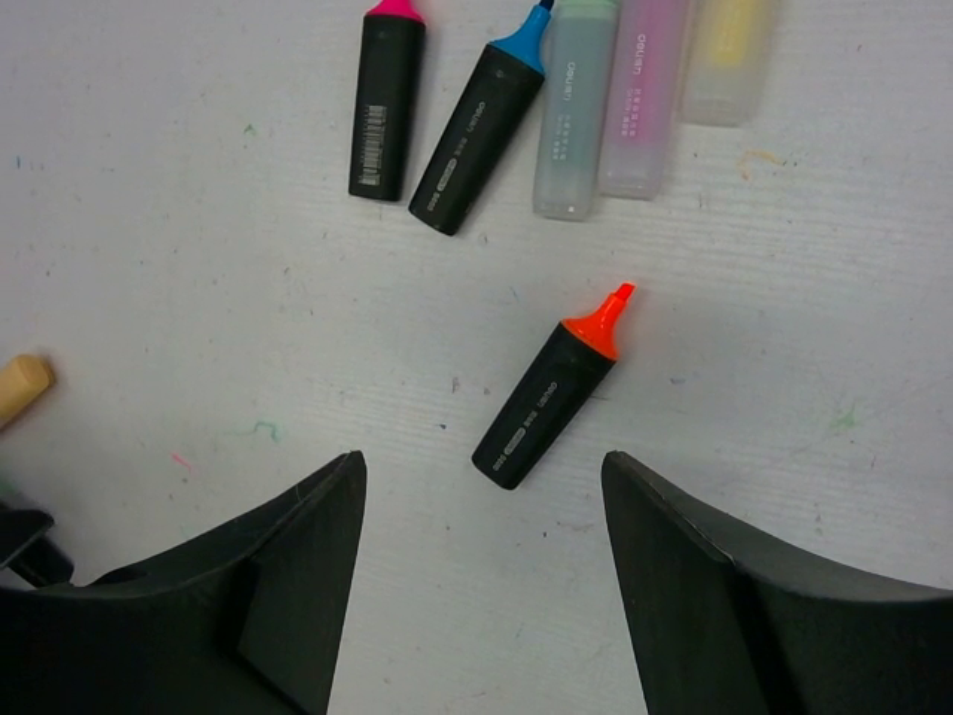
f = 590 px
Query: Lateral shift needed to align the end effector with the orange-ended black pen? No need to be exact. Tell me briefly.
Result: Looks like 4 cm to the right.
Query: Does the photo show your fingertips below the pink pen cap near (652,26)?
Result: Yes.
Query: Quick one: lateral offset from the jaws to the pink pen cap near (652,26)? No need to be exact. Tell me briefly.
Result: Roughly 6 cm to the right.
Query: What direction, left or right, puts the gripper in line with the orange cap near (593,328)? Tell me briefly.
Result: right
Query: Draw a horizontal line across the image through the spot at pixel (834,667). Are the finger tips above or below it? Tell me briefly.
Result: In the image, the finger tips are above the spot at pixel (834,667).
